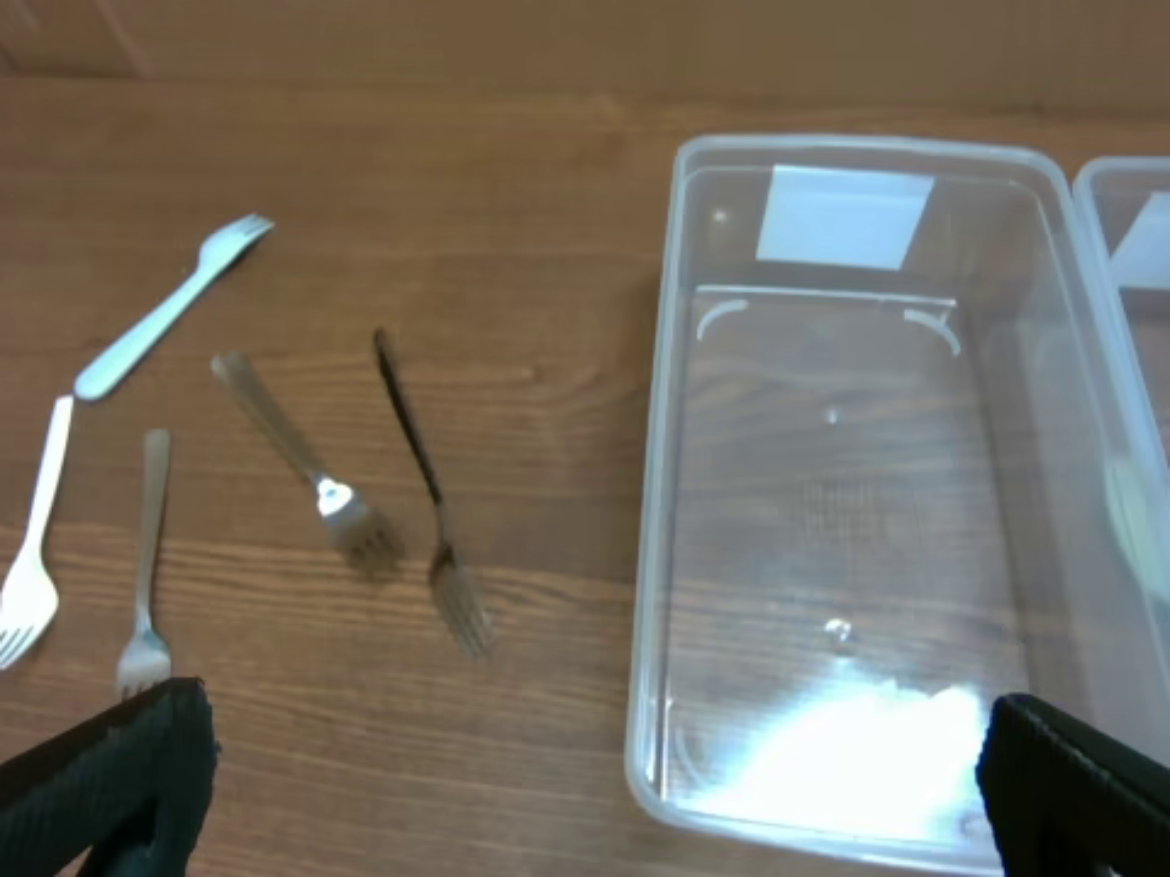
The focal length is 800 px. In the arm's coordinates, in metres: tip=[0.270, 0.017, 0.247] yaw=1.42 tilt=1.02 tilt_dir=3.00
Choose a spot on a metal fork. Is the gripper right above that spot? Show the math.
Metal fork: at (349, 517)
Going straight down, the gripper lands at: (611, 875)
Offset right in the picture ~ -0.130 m
Offset up in the picture ~ 0.156 m
Picture right, in the arm's axes = (cos(yaw), sin(yaw)) = (cos(1.42), sin(1.42)) = (0.150, 0.989)
Picture up, in the arm's axes = (-sin(yaw), cos(yaw)) = (-0.989, 0.150)
Move = offset right * picture right + offset up * picture up = -0.130 * (0.150, 0.989) + 0.156 * (-0.989, 0.150) = (-0.174, -0.105) m
Goal = tip + move = (0.270, 0.017) + (-0.174, -0.105) = (0.096, -0.088) m
Length of the move = sqrt((-0.174)**2 + (-0.105)**2) = 0.203 m
Lined up (within 0.02 m)? 0.203 >= 0.02, so no
